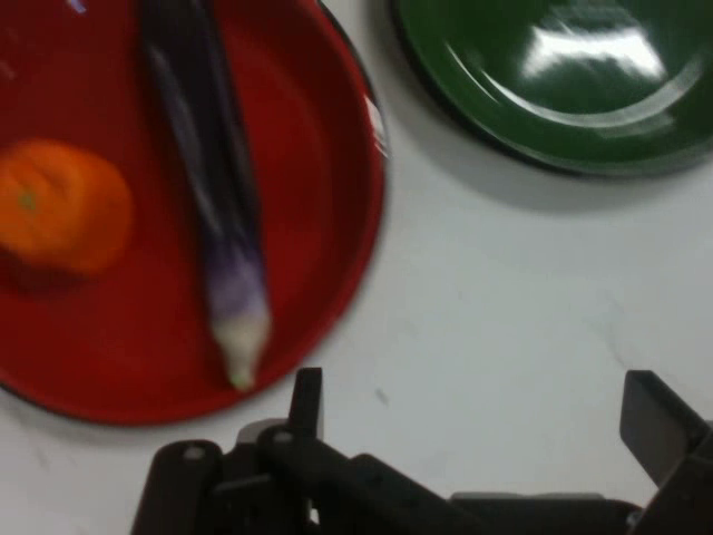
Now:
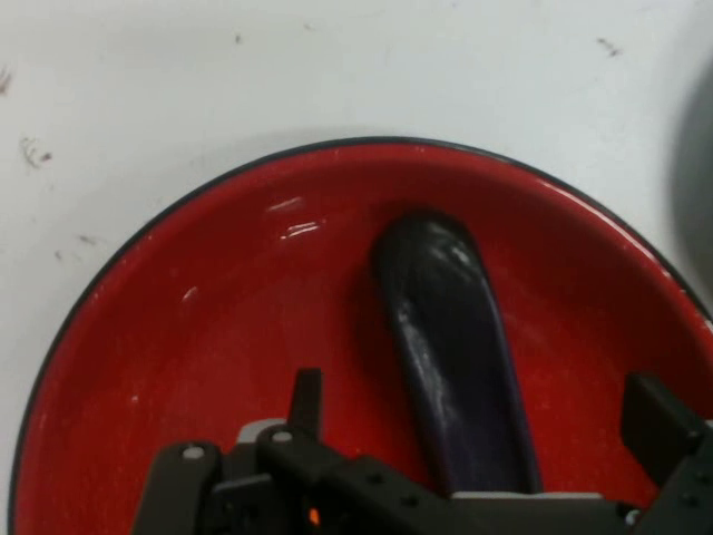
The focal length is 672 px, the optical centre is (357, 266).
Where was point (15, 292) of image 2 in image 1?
out of view
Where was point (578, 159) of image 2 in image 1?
out of view
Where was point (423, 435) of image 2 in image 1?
[172, 137]
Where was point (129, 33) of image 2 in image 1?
out of view
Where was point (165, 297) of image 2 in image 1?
out of view
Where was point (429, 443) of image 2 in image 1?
[174, 140]
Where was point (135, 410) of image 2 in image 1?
out of view
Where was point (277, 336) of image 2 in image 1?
[83, 83]
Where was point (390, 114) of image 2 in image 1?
out of view
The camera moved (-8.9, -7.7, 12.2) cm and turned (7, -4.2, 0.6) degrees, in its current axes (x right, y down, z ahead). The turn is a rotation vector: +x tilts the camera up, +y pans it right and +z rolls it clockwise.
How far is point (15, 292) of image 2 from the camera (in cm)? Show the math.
Match in image 1: out of view, so can't triangulate
Depth ≈ 27.4 cm
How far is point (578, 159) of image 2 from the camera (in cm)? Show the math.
Match in image 1: out of view, so can't triangulate
Depth ≈ 26.9 cm
